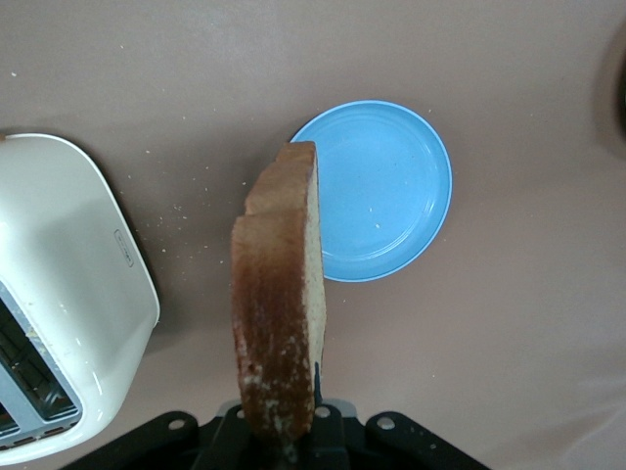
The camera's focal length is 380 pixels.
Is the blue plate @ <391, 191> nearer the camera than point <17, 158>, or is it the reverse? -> point <17, 158>
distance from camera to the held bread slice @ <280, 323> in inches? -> 3.8 inches
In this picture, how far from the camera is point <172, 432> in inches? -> 4.1 inches
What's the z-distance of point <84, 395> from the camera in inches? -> 10.7 inches
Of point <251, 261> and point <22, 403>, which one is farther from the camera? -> point <22, 403>
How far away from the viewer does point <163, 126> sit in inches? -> 14.2 inches
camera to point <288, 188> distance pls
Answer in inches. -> 5.3 inches
